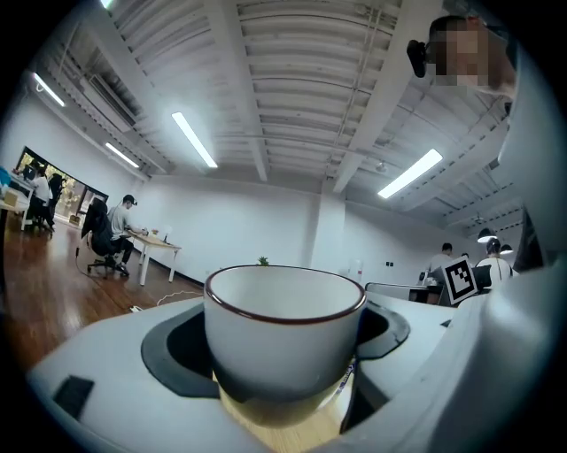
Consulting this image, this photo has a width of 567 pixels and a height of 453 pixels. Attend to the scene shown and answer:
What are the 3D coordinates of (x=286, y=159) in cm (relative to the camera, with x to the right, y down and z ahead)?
(7.1, -133.8, 257.1)

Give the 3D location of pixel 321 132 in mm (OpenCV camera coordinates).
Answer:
(587, -1442, 1793)

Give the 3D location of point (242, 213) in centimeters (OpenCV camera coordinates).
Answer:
(-90.3, -25.7, 289.5)

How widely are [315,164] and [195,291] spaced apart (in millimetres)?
3468

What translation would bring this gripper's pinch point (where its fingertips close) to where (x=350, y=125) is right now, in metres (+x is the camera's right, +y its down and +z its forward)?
(0.948, -1.481, 1.420)

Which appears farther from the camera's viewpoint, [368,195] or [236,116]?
[368,195]

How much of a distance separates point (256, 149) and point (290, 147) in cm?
61.5

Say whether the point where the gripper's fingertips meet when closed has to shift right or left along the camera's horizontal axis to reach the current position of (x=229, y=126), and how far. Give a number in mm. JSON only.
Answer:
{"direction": "left", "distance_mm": 946}

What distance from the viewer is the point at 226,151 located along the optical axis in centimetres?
262.3

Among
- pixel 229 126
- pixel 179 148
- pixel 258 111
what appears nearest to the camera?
pixel 258 111

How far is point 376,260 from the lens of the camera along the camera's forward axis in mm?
2566

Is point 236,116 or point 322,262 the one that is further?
point 322,262

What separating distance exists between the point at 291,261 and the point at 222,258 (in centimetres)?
147.0

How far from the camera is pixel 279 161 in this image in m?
2.670

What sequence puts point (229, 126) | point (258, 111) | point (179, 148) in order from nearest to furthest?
1. point (258, 111)
2. point (229, 126)
3. point (179, 148)

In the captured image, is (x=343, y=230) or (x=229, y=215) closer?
(x=343, y=230)

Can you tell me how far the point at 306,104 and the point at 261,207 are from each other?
2077 mm

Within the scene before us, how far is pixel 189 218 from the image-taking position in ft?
9.595

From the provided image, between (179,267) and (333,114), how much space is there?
13.831ft

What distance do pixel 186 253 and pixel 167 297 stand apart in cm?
137.8

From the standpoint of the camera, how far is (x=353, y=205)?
9.302ft

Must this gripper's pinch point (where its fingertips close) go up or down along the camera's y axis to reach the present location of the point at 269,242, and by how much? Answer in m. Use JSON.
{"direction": "down", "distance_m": 0.311}

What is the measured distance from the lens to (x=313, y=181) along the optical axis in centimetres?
294.0

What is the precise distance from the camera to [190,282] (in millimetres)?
2542

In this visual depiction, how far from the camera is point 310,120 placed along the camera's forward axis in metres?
1.645

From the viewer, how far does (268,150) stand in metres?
2.408

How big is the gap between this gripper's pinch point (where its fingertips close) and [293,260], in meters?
2.632
